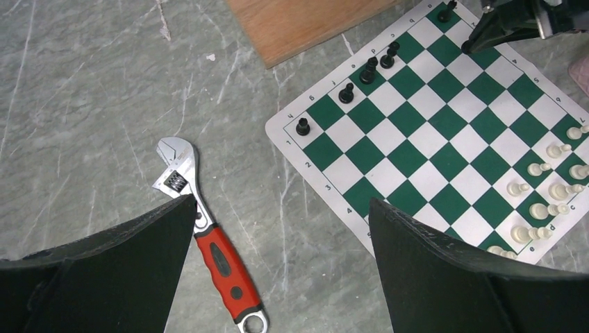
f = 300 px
### Reading the picture as a north-up map, is the black pawn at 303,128 further south than the black chessmen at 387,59?
[A] yes
[B] no
A

### Is 'go left' good advice for getting the gripper to the black chessmen, judging by the camera view?
[A] no
[B] yes
A

### Taking x to grow rightward, would the offset dx = x_object - x_centre for the board at 438,135 be positive or negative?
[A] negative
[B] positive
B

### After the wrist spins the camera 180 degrees about its viewing axis, where does the black chessmen appear, left or right?
[A] left
[B] right
A

